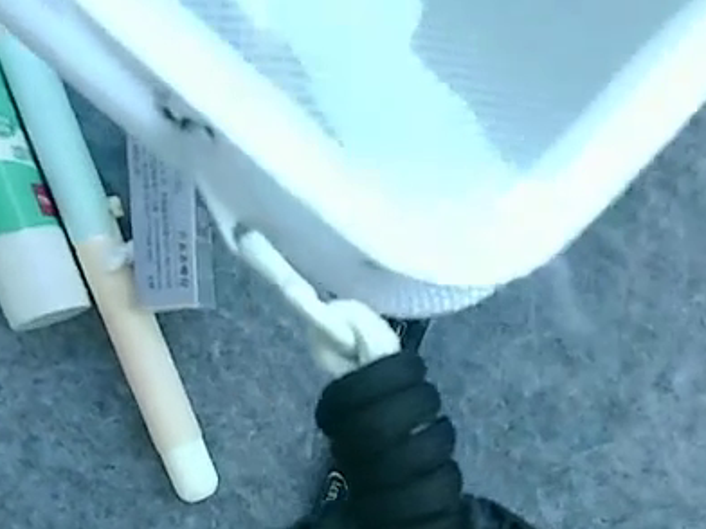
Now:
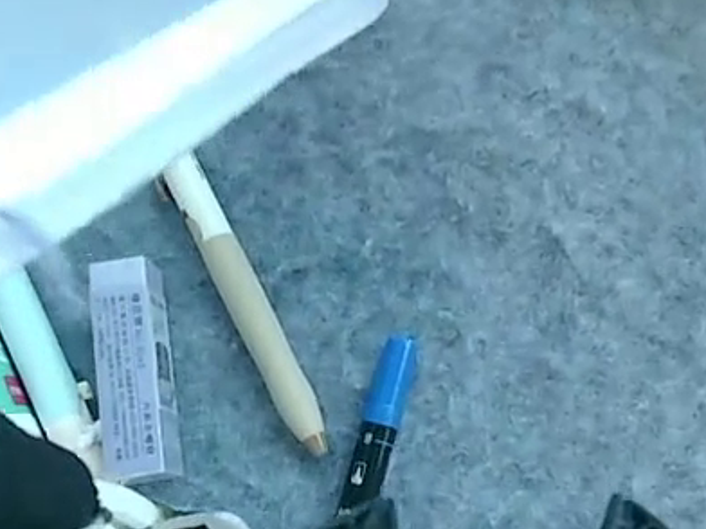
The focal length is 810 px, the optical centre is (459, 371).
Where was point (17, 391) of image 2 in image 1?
[44, 200]
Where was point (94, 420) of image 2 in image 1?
[126, 241]
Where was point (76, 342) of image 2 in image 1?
[109, 154]
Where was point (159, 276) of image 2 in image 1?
hidden
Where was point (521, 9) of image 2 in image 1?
out of view
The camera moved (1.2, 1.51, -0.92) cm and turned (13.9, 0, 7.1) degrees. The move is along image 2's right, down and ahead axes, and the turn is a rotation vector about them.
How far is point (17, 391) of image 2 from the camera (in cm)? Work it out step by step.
In image 1: (44, 200)
Lens distortion: small
Corrected for the turn = (44, 200) rotated by (-13.9, 0, -7.1) degrees = (44, 450)
Disparity in y = 450 - 391 = 59 px
Pixels from centre = 450 - 371 = 79 px
Depth = (focal length * move down - pixels from centre * move ahead) / disparity = (810 * 1.51 - 79 * (-0.92)) / 59 = (1223.1 - (-72.68)) / 59 = 1295.78 / 59 = 22.0 cm
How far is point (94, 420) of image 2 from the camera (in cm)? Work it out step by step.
In image 1: (126, 241)
Lens distortion: small
Corrected for the turn = (126, 241) rotated by (-13.9, 0, -7.1) degrees = (126, 480)
Disparity in y = 480 - 420 = 60 px
Pixels from centre = 480 - 371 = 109 px
Depth = (focal length * move down - pixels from centre * move ahead) / disparity = (810 * 1.51 - 109 * (-0.92)) / 60 = (1223.1 - (-100.28)) / 60 = 1323.38 / 60 = 22.1 cm
